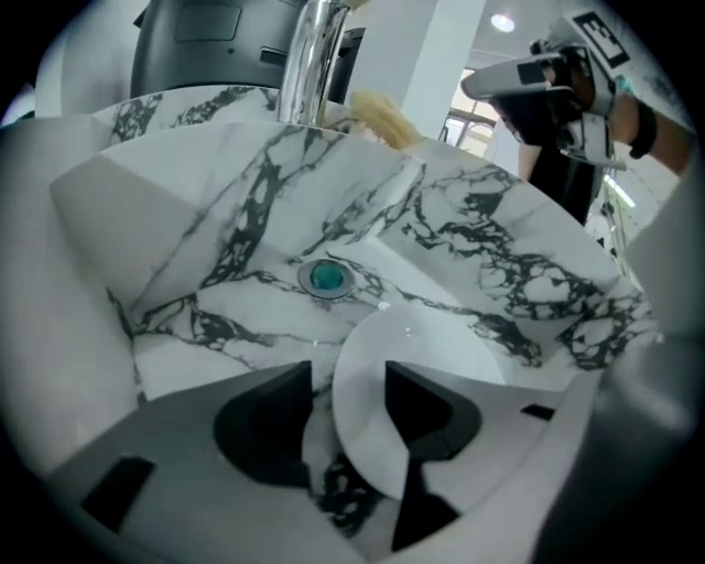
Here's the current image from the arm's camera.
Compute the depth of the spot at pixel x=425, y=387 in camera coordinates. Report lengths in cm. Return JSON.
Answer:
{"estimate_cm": 5.9}
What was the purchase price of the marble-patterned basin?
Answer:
The price of the basin cannot be determined from the photo.
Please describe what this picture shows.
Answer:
A gripper reaches into a white basin with dark marble veining that holds a white, round-edged object, while another handheld device is visible near a person's wrist at the upper right.
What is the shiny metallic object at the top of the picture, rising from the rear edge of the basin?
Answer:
A chrome faucet.
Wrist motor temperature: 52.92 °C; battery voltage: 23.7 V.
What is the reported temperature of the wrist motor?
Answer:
The wrist motor temperature is reported as 52.92 °C.
